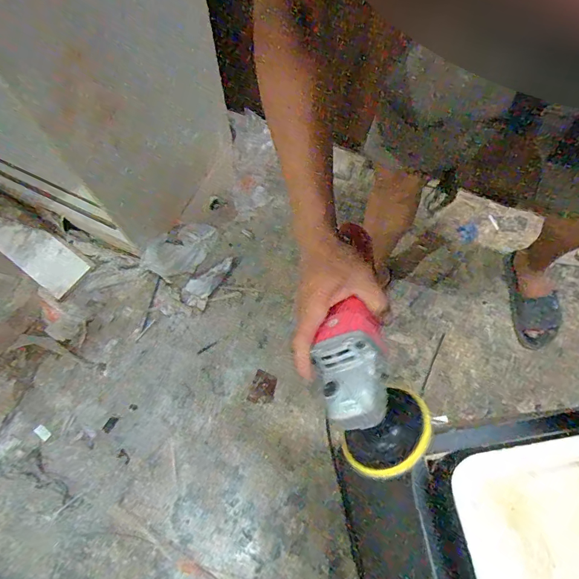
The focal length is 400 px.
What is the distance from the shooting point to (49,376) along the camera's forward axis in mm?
1011

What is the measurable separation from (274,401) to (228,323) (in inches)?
9.32

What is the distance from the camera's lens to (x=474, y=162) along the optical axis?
623mm

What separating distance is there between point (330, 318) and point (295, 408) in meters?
0.657

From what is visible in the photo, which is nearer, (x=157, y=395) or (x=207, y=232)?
(x=157, y=395)

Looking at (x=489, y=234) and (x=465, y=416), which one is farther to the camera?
(x=489, y=234)

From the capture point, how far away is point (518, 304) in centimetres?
107.2

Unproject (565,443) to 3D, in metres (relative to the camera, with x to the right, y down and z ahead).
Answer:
(0.236, 0.132, 0.346)

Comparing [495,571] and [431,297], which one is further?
[431,297]

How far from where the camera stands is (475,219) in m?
1.160

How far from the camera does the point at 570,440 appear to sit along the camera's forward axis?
346 millimetres

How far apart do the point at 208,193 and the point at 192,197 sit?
5.2 centimetres

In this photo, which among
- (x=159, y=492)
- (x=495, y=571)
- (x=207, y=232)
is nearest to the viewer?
(x=495, y=571)

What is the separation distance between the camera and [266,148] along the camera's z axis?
122.1 centimetres

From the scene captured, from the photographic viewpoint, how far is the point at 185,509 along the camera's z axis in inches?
35.78

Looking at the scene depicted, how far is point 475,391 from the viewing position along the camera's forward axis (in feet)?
3.337

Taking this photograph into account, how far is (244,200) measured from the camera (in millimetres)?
1175

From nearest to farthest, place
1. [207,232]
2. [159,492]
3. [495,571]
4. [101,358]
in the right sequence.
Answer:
[495,571] < [159,492] < [101,358] < [207,232]

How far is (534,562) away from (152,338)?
3.032 feet

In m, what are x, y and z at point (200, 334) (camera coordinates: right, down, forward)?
(-0.234, 0.119, 1.066)

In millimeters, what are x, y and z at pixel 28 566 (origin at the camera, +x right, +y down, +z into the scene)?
(-569, 605, 881)

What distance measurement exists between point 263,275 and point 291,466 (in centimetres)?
48.9

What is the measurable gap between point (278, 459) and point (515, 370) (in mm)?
637
